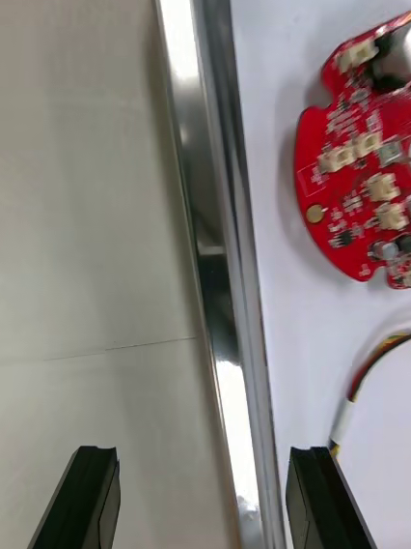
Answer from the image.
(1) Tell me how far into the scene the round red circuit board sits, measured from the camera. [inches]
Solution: 5.3
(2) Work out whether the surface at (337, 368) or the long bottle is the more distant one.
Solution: Not in the image
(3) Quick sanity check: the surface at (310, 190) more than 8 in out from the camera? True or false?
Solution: False
